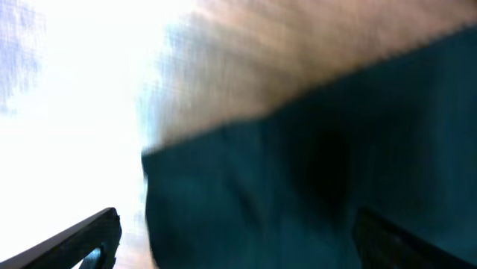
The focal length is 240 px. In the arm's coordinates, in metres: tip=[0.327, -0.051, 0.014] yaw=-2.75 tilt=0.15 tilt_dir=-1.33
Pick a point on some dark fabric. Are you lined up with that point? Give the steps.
Dark fabric: pixel (261, 187)
Spot straight below the gripper: (236, 194)
Error right in the picture ≈ 0.012 m
Error up in the picture ≈ 0.003 m
Picture right, in the arm's axes = (cos(yaw), sin(yaw)) = (cos(-2.75), sin(-2.75)) = (-0.924, -0.382)
Picture up, in the arm's axes = (-sin(yaw), cos(yaw)) = (0.382, -0.924)
Move = error right * picture right + error up * picture up = 0.012 * (-0.924, -0.382) + 0.003 * (0.382, -0.924) = (-0.010, -0.007) m
New position = tip + move = (0.327, -0.051) + (-0.010, -0.007) = (0.317, -0.058) m
Length of the move = sqrt((-0.010)^2 + (-0.007)^2) = 0.012 m
Lined up (within 0.02 m)? 0.012 < 0.02, so yes
